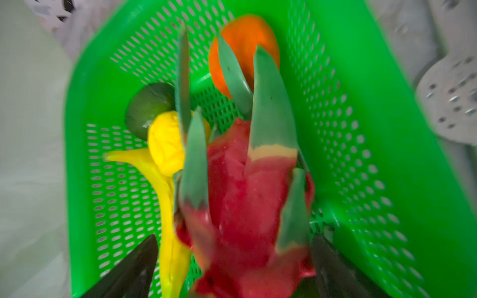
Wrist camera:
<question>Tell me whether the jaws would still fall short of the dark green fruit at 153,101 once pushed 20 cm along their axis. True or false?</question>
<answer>False.</answer>
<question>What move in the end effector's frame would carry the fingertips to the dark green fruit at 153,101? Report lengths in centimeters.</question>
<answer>9.8 cm to the left, 4.6 cm up, 13.3 cm forward.</answer>
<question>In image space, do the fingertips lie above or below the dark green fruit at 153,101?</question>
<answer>Below.</answer>
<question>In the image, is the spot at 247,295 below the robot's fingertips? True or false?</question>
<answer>True.</answer>
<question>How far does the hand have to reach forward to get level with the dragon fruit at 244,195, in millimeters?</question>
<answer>15 mm.</answer>
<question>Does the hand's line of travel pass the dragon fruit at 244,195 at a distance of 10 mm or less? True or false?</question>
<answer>False.</answer>
